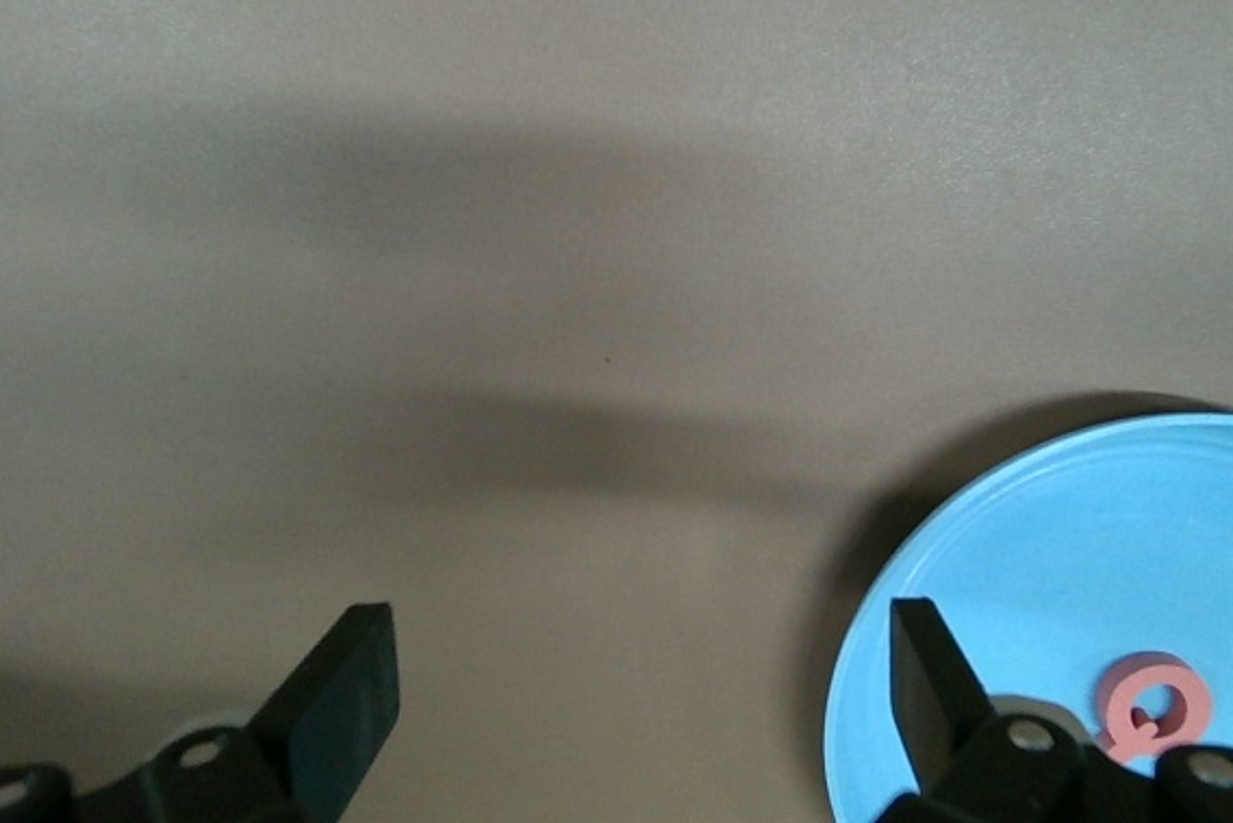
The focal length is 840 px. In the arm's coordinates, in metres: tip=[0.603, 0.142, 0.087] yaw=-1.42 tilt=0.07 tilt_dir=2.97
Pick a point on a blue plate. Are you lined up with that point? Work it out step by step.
Blue plate: at (1208, 539)
Going straight down, the gripper lands at: (666, 452)
Offset right in the picture ≈ 0.163 m
Offset up in the picture ≈ -0.028 m
Picture right, in the arm's axes = (cos(yaw), sin(yaw)) = (cos(-1.42), sin(-1.42)) = (0.150, -0.989)
Picture up, in the arm's axes = (-sin(yaw), cos(yaw)) = (0.989, 0.150)
Move = offset right * picture right + offset up * picture up = 0.163 * (0.150, -0.989) + (-0.028) * (0.989, 0.150) = (-0.003, -0.165) m
Target = tip + move = (0.603, 0.142) + (-0.003, -0.165) = (0.600, -0.023) m
Distance to move = sqrt((-0.003)^2 + (-0.165)^2) = 0.165 m
Lined up (within 0.02 m)? 0.165 >= 0.02, so no
